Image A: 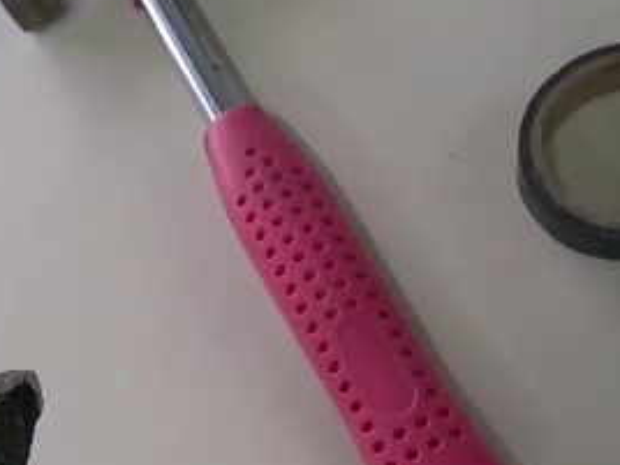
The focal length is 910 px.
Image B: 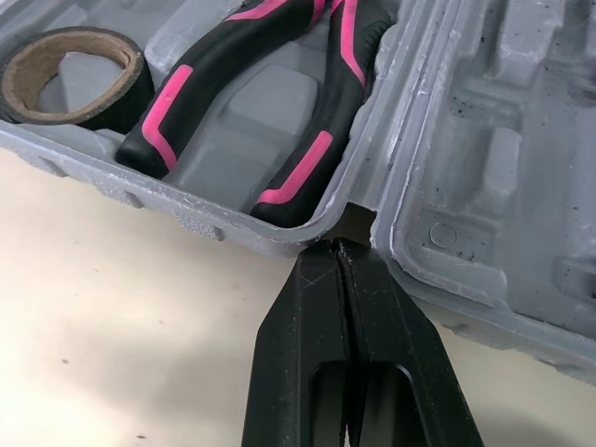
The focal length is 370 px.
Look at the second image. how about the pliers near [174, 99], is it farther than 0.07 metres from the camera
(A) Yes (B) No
(A) Yes
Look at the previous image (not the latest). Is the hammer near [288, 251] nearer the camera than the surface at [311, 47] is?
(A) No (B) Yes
(B) Yes
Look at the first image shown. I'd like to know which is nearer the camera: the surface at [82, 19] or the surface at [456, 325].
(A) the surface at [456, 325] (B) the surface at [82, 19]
(A) the surface at [456, 325]
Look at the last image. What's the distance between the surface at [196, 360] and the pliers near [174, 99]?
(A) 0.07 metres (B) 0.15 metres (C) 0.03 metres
(A) 0.07 metres
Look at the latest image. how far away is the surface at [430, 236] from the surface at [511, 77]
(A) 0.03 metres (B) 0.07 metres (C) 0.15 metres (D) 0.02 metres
(B) 0.07 metres
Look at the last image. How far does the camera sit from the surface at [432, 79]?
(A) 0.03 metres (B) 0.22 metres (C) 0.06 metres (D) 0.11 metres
(D) 0.11 metres
